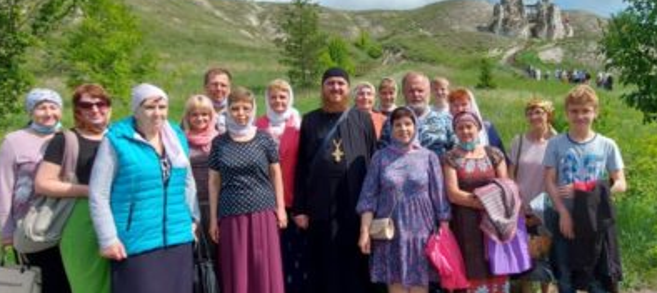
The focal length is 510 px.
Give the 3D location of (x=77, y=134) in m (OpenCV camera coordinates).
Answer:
(-1.62, -0.08, 3.51)

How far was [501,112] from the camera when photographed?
15.3 metres

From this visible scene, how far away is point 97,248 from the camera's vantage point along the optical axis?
3.53m

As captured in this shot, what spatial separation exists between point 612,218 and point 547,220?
464mm

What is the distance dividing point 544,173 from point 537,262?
0.70 m

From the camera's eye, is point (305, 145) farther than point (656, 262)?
No

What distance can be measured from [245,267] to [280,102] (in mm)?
1360

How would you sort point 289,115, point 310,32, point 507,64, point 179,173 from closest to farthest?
point 179,173, point 289,115, point 310,32, point 507,64

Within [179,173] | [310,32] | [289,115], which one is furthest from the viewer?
[310,32]

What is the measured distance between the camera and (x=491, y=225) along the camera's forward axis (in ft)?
11.5

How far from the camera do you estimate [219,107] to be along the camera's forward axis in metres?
4.75

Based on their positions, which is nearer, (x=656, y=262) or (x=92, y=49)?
(x=656, y=262)

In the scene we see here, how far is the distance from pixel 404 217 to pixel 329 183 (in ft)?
2.09

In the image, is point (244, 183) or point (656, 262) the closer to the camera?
point (244, 183)

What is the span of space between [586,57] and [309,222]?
77.9 metres

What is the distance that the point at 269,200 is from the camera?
146 inches

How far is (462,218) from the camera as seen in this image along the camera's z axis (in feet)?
12.0

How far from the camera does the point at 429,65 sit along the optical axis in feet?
145

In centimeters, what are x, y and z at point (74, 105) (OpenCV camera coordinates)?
(-163, -26, 350)

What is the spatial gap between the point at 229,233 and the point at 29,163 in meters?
1.38

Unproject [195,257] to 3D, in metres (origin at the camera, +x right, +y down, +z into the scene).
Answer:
(-0.92, 0.78, 3.70)

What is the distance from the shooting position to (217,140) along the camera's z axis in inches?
146

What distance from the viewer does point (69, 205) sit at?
3.51 metres
